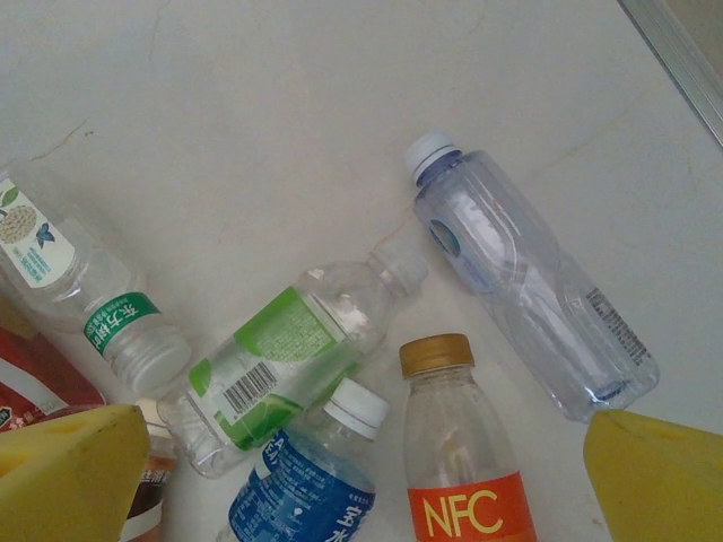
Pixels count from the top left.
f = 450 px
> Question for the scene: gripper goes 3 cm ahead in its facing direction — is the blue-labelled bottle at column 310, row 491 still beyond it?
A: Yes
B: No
A
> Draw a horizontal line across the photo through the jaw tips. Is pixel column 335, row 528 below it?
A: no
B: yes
B
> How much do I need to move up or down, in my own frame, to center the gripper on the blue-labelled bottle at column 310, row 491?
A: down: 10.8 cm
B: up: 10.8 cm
A
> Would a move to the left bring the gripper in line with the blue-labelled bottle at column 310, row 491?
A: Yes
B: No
A
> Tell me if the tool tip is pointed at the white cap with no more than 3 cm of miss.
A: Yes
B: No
B
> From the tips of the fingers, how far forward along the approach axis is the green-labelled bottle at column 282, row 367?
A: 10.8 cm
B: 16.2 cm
A
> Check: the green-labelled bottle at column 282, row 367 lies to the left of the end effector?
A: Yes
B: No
A
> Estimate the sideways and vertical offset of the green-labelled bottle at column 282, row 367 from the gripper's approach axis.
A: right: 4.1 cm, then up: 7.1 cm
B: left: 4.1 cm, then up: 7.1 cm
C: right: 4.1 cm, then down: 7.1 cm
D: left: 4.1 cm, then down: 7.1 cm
D
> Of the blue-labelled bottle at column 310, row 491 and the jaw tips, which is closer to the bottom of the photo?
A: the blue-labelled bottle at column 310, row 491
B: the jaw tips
A
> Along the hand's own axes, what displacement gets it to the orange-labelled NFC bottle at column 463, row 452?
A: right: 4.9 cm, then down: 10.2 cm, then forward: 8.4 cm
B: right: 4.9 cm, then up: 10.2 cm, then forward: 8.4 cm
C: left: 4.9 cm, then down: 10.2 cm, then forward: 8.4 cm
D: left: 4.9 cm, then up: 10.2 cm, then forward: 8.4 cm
A
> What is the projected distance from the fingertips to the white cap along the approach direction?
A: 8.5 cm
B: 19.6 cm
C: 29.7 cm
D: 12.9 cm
B
